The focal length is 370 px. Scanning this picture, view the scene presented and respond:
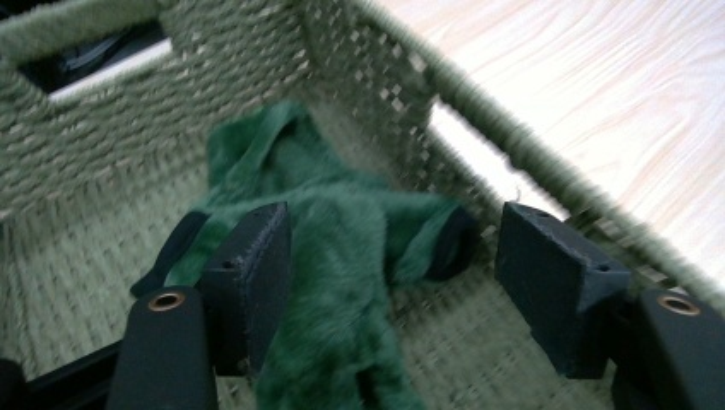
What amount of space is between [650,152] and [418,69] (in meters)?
0.212

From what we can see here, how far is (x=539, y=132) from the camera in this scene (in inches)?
11.21

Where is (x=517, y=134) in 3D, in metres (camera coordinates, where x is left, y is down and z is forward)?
(-0.059, -0.027, 0.140)

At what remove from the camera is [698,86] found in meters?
0.299

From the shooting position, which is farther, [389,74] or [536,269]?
[389,74]

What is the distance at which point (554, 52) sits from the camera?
327 mm

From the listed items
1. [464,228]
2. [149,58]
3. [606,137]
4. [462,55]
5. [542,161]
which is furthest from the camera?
[462,55]

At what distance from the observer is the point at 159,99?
0.853 ft

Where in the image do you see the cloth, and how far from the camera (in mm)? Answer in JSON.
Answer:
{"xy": [342, 231], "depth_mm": 167}

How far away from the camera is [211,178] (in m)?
0.249

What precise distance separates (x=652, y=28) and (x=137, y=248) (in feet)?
1.532

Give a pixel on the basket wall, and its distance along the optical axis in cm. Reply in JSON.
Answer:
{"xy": [103, 110], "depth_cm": 24.4}

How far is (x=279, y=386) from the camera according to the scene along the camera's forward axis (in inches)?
6.08

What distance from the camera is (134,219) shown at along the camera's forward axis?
260 millimetres

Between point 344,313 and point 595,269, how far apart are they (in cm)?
11.3

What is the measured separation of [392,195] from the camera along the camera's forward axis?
0.189 metres

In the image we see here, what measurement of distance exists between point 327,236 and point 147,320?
10.5 centimetres

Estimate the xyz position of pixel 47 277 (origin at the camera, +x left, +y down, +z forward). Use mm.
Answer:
(208, 48, 242)
